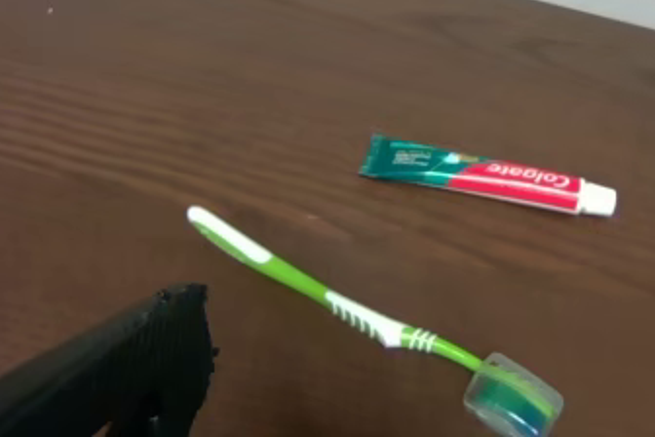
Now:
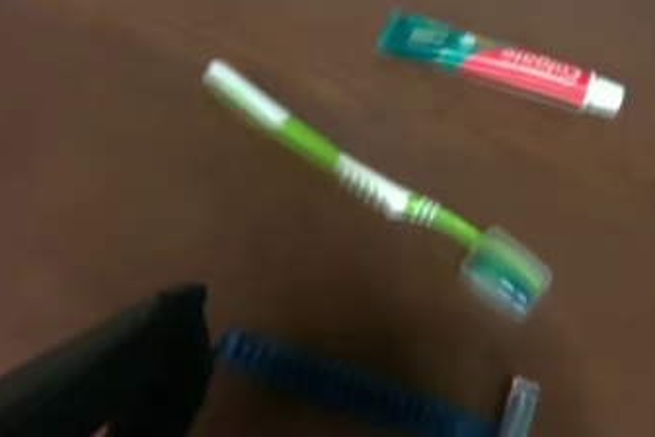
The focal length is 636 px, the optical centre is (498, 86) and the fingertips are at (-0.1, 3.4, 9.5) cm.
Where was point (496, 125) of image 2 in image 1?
[487, 243]
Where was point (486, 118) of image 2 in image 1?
[476, 236]
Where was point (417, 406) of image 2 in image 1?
out of view
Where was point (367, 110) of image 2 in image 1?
[354, 240]
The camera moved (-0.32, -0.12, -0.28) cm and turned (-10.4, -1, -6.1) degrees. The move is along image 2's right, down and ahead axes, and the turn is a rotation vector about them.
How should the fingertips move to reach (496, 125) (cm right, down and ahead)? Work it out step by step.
Match in image 1: (487, 243)
Lens distortion: small
Without the rotation = (487, 243) rotated by (10.4, 1, 6.1) degrees = (488, 123)
Disparity in x = 488 − 496 = -8 px, too small to triangulate
Depth ≈ 34.8 cm
Right of the camera = (x − centre x) × depth / focal length = (496 − 498) × 34.8 / 636 = -0.1 cm
Down from the camera = (y − centre y) × depth / focal length = (125 − 86) × 34.8 / 636 = 2.1 cm
Offset = (right, down, depth) − fingertips = (-0.1, 2.1, 34.8) − (-0.1, 3.4, 9.5) = (0.0, -1.3, 25.3) cm
If I closed now, would that point be between the fingertips? no
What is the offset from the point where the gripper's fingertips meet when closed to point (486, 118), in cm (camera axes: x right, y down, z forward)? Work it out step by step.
Match in image 1: (476, 236)
Lens distortion: small
Without the rotation = (476, 236) rotated by (10.4, 1, 6.1) degrees = (478, 116)
Disparity in x = 478 − 486 = -8 px, too small to triangulate
Depth ≈ 35.1 cm
Right of the camera = (x − centre x) × depth / focal length = (486 − 498) × 35.1 / 636 = -0.7 cm
Down from the camera = (y − centre y) × depth / focal length = (118 − 86) × 35.1 / 636 = 1.8 cm
Offset = (right, down, depth) − fingertips = (-0.7, 1.8, 35.1) − (-0.1, 3.4, 9.5) = (-0.6, -1.6, 25.6) cm
If I closed now, would that point be between the fingertips? no
